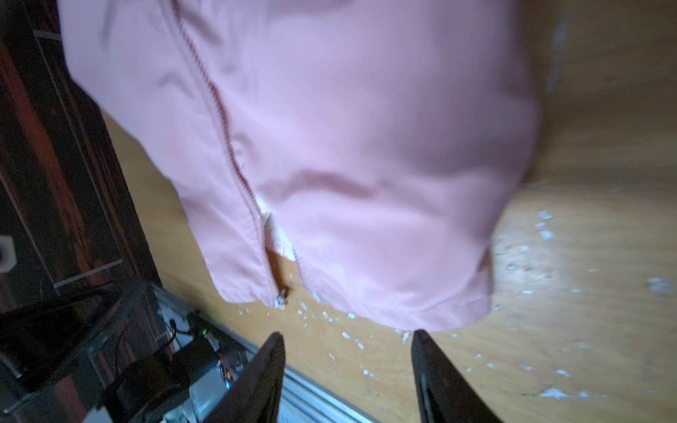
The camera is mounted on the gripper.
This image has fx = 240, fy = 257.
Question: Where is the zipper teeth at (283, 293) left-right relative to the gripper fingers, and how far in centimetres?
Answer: left by 7 centimetres

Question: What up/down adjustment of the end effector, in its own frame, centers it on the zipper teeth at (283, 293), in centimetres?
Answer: down by 13 centimetres

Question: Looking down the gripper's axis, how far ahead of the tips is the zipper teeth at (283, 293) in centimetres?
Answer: 15 centimetres

